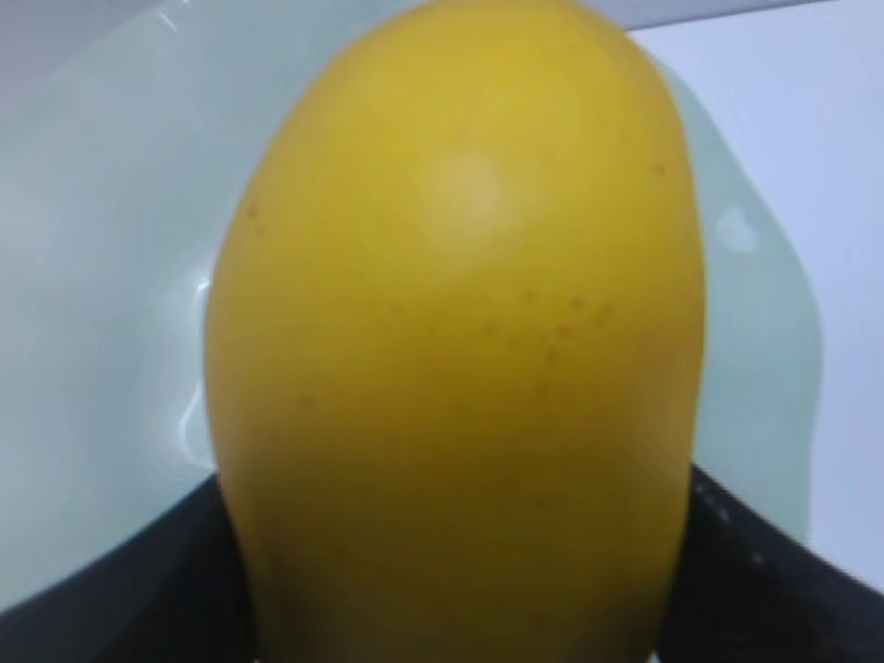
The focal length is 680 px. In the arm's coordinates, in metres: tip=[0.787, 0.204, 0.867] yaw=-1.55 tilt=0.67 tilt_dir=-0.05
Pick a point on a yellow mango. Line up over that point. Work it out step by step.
Yellow mango: pixel (455, 318)
Spot straight below the gripper: (458, 507)
Gap right in the picture ≈ -0.005 m
Gap up in the picture ≈ 0.017 m
Picture right, in the arm's axes = (cos(yaw), sin(yaw)) = (cos(-1.55), sin(-1.55)) = (0.021, -1.000)
Picture up, in the arm's axes = (-sin(yaw), cos(yaw)) = (1.000, 0.021)
Move = gap right · picture right + gap up · picture up = -0.005 · (0.021, -1.000) + 0.017 · (1.000, 0.021) = (0.017, 0.005) m
Goal = tip + move = (0.787, 0.204) + (0.017, 0.005) = (0.804, 0.209) m
Distance to move = √(0.017² + 0.005²) = 0.018 m
Lined up before moving (within 0.02 m)? 0.018 < 0.02, so yes
